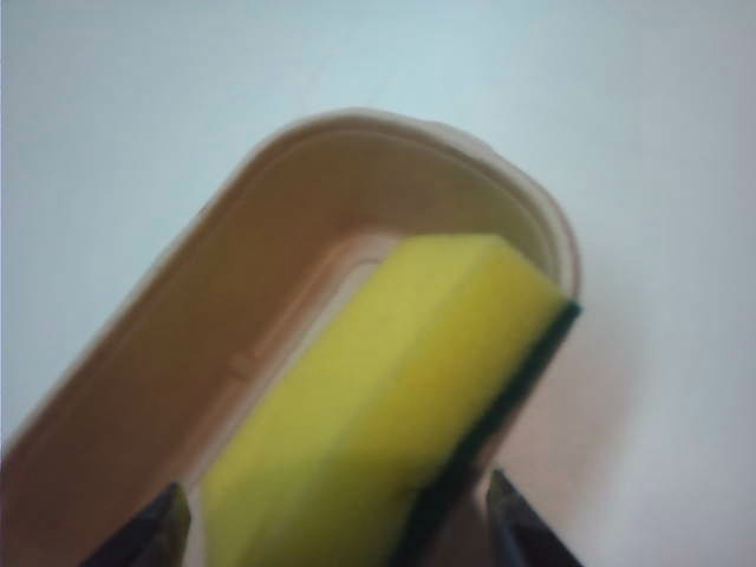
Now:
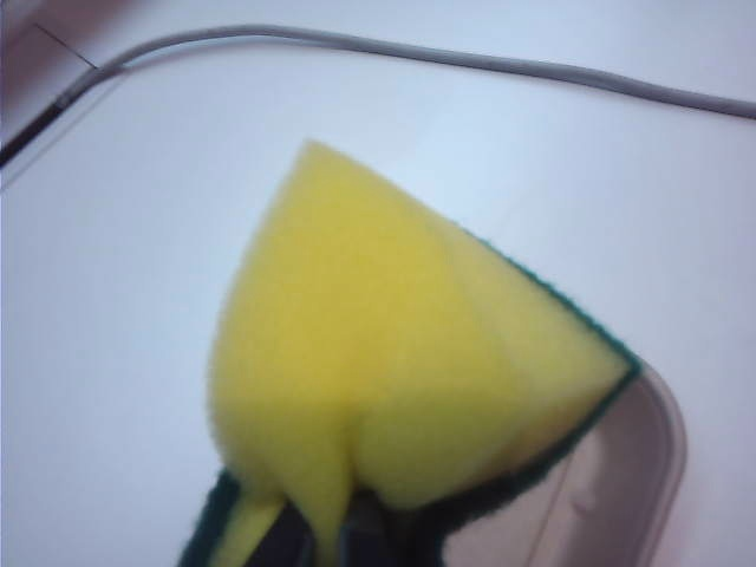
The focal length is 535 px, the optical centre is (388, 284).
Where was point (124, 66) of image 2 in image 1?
out of view
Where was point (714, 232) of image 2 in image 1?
[564, 29]
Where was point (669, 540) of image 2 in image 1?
[577, 386]
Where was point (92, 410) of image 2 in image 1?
out of view
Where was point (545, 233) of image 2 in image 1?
[372, 79]
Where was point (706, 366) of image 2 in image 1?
[584, 174]
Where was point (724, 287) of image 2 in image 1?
[588, 84]
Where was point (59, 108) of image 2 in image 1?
out of view
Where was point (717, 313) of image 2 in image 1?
[585, 113]
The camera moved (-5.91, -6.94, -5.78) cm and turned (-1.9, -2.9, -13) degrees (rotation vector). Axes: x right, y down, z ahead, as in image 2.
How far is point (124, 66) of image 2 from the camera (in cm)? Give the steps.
Same point in image 1: out of view, so can't triangulate
Depth by eye ≈ 37.7 cm
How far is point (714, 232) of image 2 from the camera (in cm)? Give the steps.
Same point in image 1: (564, 29)
Lens distortion: small
Corrected for the turn = (564, 29) rotated by (1.9, 2.9, 13) degrees = (655, 53)
Disparity in y = 53 - 232 = -179 px
Pixels from centre = 53 - 284 = -231 px
Depth = (focal length · move down - pixels from centre · move ahead) / disparity = (535 · (-6.94) - (-231) · (-5.78)) / (-179) = (-3712.9 - 1335.18) / (-179) = -5048.08 / (-179) = 28.2 cm
